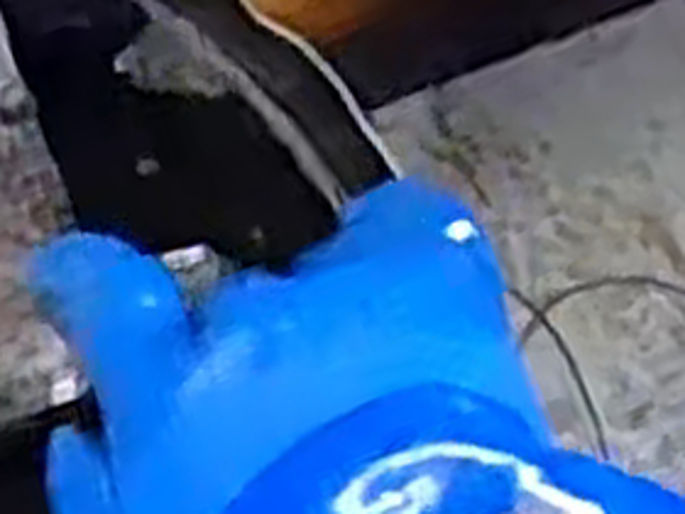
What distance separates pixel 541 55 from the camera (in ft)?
3.124

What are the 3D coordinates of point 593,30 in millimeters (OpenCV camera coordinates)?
(129, -117, 960)

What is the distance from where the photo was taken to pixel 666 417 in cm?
90.1

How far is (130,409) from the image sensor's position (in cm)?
41.7

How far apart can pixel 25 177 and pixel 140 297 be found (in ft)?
0.267

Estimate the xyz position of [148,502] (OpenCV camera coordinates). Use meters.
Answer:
(-0.042, 0.053, 0.398)

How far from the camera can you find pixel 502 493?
350mm

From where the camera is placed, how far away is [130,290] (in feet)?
1.457

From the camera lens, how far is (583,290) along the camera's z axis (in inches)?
36.37

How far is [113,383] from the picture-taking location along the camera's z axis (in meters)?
0.426

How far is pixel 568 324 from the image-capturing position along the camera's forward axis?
917 mm

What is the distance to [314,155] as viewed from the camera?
564 millimetres

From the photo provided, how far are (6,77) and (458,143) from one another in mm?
448

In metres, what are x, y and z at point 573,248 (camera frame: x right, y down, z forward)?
(0.115, -0.004, 0.930)
